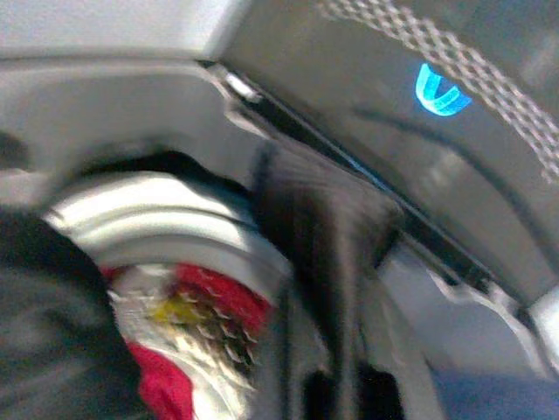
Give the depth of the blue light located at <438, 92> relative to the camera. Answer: about 329 mm
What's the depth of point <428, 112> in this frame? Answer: about 337 mm
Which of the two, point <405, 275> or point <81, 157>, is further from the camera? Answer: point <405, 275>
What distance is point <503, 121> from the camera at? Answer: about 312 mm
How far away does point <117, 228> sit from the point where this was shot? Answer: about 344 mm
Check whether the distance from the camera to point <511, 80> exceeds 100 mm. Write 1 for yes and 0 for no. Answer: 1
